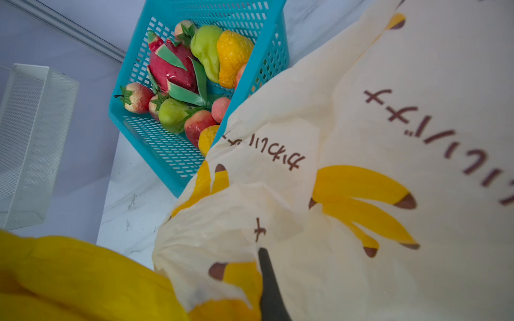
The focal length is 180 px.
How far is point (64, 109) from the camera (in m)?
0.422
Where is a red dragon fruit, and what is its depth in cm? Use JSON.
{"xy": [165, 71], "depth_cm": 32.4}
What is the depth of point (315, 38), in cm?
26.2
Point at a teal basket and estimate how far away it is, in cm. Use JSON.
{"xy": [172, 156], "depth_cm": 27.4}
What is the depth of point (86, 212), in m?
0.562
